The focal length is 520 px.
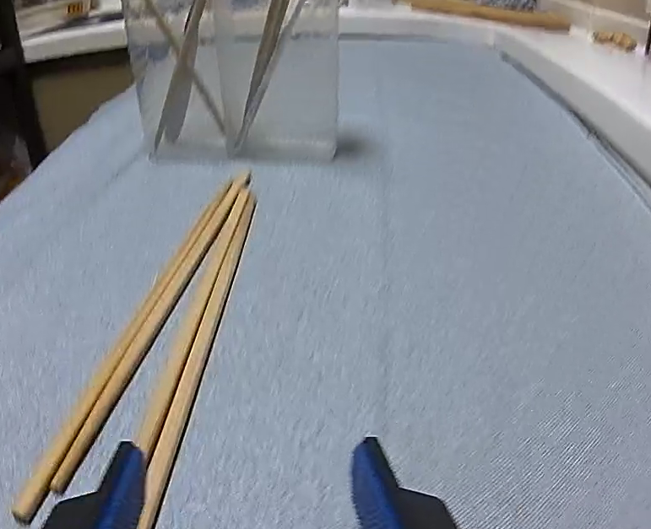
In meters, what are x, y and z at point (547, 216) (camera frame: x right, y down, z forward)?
(0.141, -0.033, 0.307)

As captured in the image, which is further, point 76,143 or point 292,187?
point 76,143

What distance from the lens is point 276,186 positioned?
1.089 ft

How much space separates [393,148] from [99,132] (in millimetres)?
263

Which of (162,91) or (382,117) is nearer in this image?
(162,91)

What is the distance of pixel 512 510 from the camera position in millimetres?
147

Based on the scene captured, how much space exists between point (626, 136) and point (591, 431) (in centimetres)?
30.2

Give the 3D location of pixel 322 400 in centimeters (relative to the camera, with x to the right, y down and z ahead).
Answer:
(0.0, 4.9, 18.4)

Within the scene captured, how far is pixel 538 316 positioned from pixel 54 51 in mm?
889

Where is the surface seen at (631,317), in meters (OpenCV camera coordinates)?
(0.156, 0.021, 0.228)

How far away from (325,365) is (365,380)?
17 mm

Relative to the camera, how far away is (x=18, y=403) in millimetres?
173

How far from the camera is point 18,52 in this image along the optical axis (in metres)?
0.752

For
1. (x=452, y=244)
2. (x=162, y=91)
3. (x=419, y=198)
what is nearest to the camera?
(x=452, y=244)

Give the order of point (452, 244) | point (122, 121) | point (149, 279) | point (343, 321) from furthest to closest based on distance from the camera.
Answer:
point (122, 121) > point (452, 244) > point (149, 279) > point (343, 321)

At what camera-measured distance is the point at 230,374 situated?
0.194 m

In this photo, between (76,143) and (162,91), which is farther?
(76,143)

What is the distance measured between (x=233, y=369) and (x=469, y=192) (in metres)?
0.205

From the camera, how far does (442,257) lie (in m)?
0.264

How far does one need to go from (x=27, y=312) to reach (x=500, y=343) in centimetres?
22.0

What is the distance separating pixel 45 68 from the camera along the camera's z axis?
800 millimetres

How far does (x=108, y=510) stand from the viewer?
0.081 metres

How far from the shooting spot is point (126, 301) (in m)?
0.230
